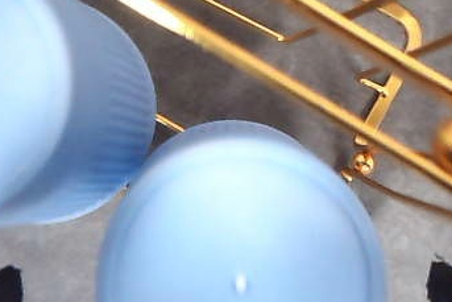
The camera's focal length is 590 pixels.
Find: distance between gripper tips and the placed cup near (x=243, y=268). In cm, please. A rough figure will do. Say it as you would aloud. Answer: one centimetre
